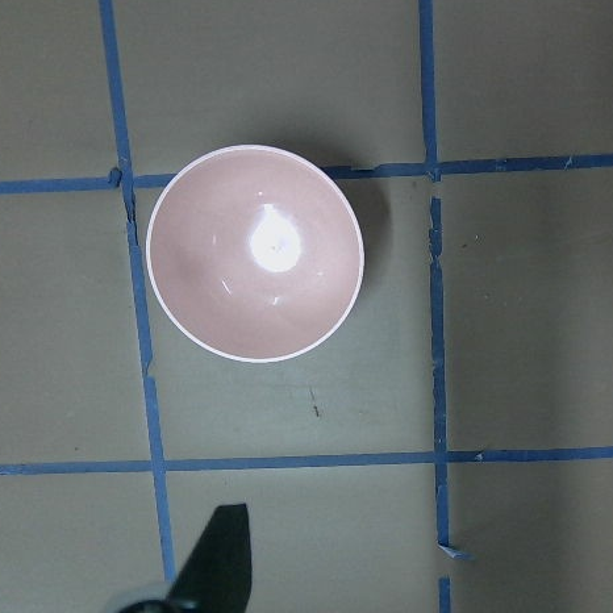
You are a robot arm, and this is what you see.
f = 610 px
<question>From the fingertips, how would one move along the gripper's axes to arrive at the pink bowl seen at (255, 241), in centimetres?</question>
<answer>Left by 11.3 centimetres, up by 6.9 centimetres and forward by 32.5 centimetres</answer>
